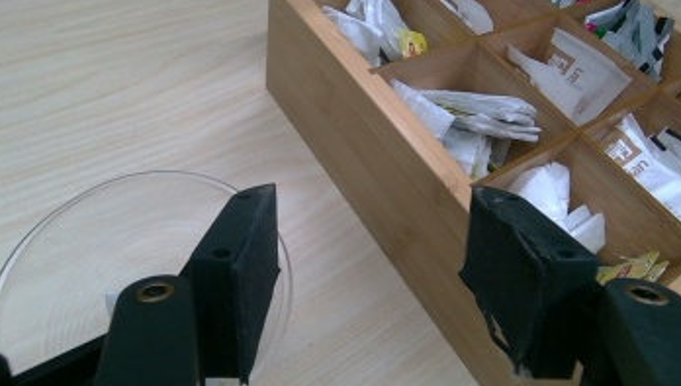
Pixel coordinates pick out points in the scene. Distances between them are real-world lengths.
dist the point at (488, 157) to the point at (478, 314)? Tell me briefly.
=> Somewhere around 7.3 cm.
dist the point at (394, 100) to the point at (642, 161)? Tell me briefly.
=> Somewhere around 13.4 cm.
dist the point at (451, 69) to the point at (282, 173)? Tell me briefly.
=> Somewhere around 10.8 cm.
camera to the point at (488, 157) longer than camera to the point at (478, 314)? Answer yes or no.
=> Yes
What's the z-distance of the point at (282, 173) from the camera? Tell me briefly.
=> Roughly 24.5 cm from the viewpoint.
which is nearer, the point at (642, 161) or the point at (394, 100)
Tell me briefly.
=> The point at (394, 100) is closer.
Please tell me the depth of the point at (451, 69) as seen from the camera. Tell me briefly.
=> It's 22.5 cm away.
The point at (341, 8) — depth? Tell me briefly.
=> 23.8 cm from the camera.
